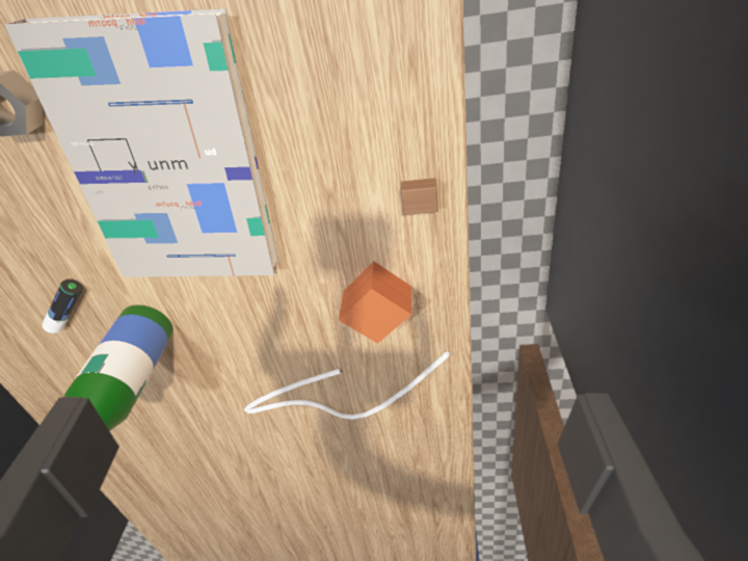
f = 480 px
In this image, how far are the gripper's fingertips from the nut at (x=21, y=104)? From the end effector fingertips to the nut at (x=21, y=104) it is 0.35 metres.
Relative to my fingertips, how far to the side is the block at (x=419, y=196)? Laterally, the block at (x=419, y=196) lies away from the gripper tips by 0.04 metres to the right.
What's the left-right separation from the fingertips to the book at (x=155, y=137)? The left/right displacement of the book at (x=155, y=137) relative to the tool tip is 0.15 metres to the left.
